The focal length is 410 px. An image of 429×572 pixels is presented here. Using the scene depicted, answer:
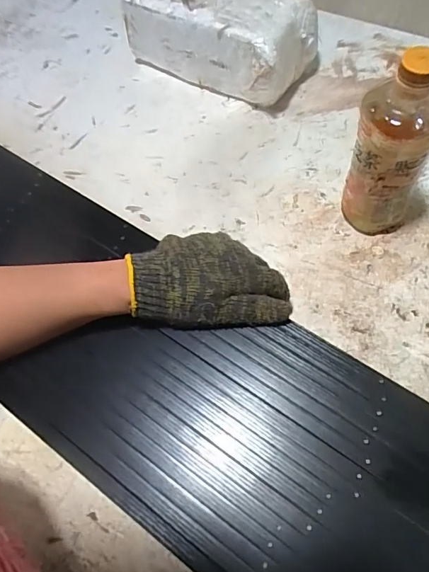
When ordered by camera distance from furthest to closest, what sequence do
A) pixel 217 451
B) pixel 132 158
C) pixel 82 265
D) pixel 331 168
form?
pixel 132 158 > pixel 331 168 > pixel 82 265 > pixel 217 451

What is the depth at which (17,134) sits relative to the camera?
0.621m

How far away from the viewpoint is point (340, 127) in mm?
538

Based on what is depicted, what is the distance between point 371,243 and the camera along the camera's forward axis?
1.510ft

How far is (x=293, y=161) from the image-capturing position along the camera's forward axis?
1.727ft

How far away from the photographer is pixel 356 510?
0.301 meters

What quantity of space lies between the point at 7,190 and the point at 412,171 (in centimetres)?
42.9

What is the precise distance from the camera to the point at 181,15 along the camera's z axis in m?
0.527

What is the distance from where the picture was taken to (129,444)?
0.342m

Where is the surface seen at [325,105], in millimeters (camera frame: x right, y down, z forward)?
(157, -255, 565)

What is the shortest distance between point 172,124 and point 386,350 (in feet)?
1.348

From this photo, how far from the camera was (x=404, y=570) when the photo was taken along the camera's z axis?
0.279 metres

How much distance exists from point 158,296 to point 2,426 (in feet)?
0.698

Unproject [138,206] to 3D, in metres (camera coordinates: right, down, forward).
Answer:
(-0.094, -0.100, 0.525)

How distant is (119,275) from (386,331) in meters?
0.267

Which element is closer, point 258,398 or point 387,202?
point 258,398

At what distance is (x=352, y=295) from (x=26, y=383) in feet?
1.064

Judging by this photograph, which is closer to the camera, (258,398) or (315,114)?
(258,398)

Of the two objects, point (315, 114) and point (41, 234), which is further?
point (315, 114)

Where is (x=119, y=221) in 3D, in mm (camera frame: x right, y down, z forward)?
(-98, -69, 445)

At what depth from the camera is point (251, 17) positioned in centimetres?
50.4

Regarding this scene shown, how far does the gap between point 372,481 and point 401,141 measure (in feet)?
0.885

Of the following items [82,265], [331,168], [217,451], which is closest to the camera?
[217,451]
